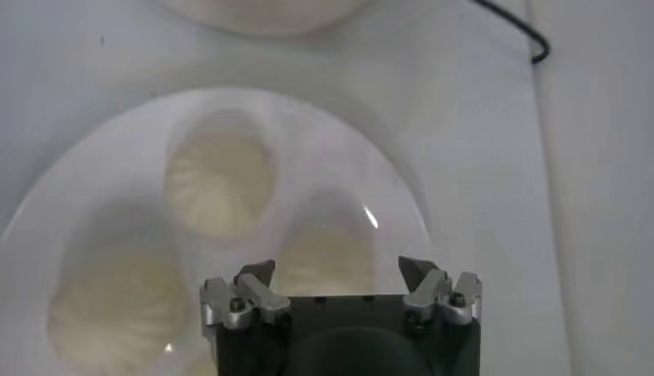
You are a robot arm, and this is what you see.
Width-wise, the baozi comes in at 8.4 cm.
The estimated depth of the plate from the camera is 23.0 cm.
From the viewpoint of this photo, the baozi is 27.1 cm away.
